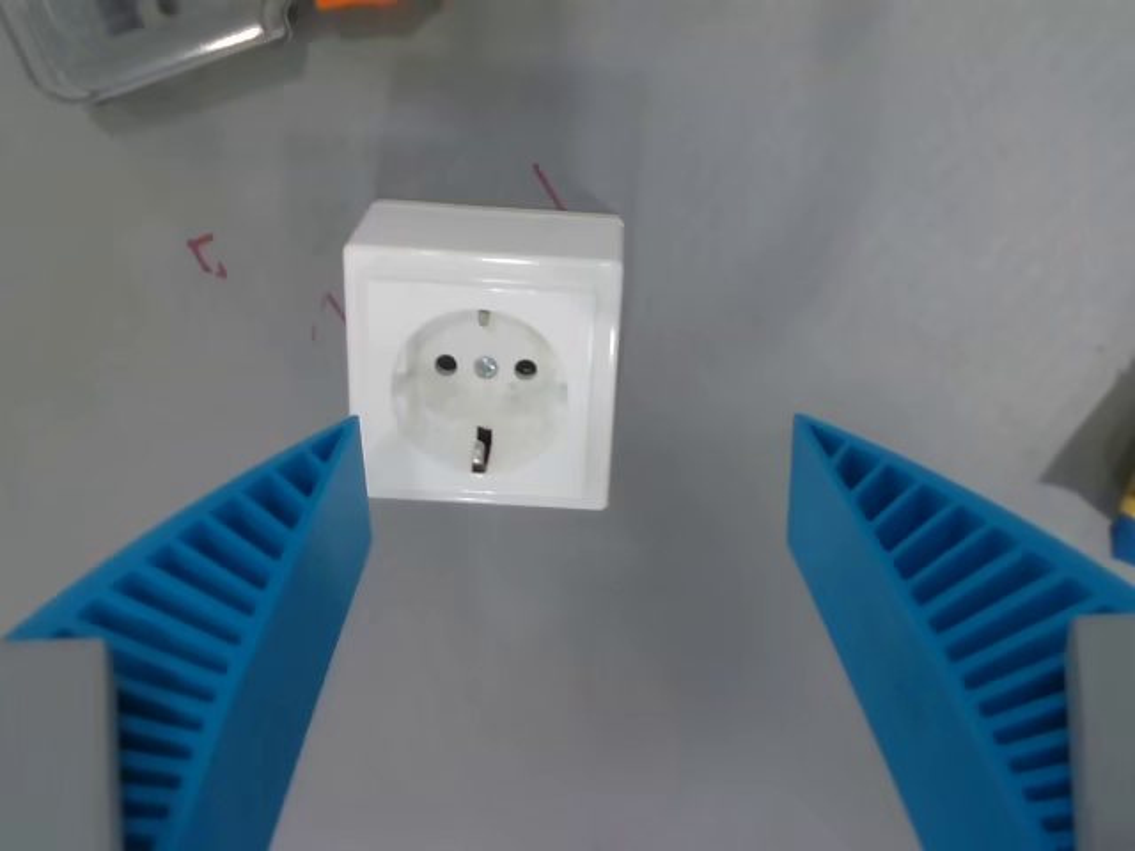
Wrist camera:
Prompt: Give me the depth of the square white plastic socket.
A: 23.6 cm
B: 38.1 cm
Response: A

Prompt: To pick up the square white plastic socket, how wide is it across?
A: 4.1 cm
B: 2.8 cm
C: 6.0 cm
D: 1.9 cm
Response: C

